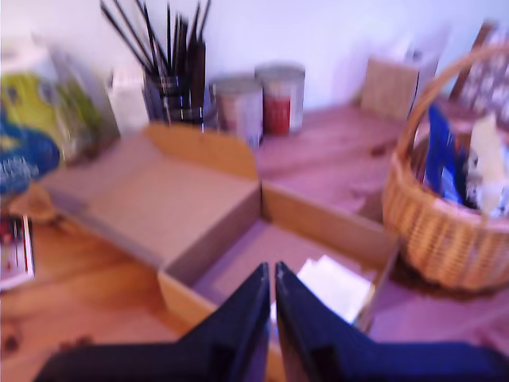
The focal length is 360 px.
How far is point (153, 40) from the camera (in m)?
0.56
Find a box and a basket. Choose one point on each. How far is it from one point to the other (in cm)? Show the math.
Box: pixel (177, 195), depth ~ 49.5 cm
Basket: pixel (456, 246), depth ~ 38.3 cm
Offset in the image plane ~ 32.6 cm
Depth offset = 49.5 - 38.3 = 11.2 cm
Straight-line distance = sqrt(offset in the image plane**2 + depth offset**2) = sqrt(32.6**2 + 11.2**2) = 34.5 cm
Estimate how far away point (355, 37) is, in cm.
77.8
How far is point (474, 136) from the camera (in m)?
0.39
